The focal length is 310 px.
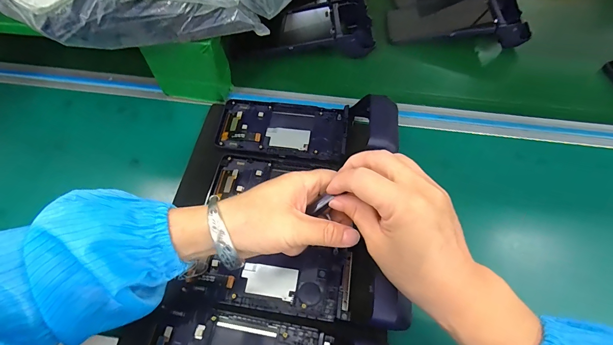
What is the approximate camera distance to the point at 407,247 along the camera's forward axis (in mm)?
200

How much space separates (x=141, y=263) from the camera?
8.54 inches

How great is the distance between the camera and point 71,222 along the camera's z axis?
20.3 cm

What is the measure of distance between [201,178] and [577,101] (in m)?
0.581

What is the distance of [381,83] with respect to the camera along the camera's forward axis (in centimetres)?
54.0

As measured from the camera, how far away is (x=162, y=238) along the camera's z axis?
21.9 cm

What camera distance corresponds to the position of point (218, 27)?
35.1 cm

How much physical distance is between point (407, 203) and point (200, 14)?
0.949 feet

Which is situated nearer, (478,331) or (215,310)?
(478,331)

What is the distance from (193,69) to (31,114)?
0.267m

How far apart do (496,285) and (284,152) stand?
0.259m

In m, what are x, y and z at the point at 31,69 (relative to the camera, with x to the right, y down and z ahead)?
(-0.410, -0.154, 0.469)

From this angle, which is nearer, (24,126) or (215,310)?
(215,310)

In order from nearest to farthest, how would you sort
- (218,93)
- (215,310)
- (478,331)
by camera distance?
(478,331), (215,310), (218,93)

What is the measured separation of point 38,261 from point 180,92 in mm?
298

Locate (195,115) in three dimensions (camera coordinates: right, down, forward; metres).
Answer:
(-0.155, -0.080, 0.439)

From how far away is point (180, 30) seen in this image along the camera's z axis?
0.334 meters

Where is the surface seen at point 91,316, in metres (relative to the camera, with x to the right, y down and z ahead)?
(-0.153, 0.103, 0.224)

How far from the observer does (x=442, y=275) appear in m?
0.197

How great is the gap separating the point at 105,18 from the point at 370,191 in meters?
0.297

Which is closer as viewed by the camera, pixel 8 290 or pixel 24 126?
pixel 8 290

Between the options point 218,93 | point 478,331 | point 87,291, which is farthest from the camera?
point 218,93

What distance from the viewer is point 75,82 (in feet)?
1.522
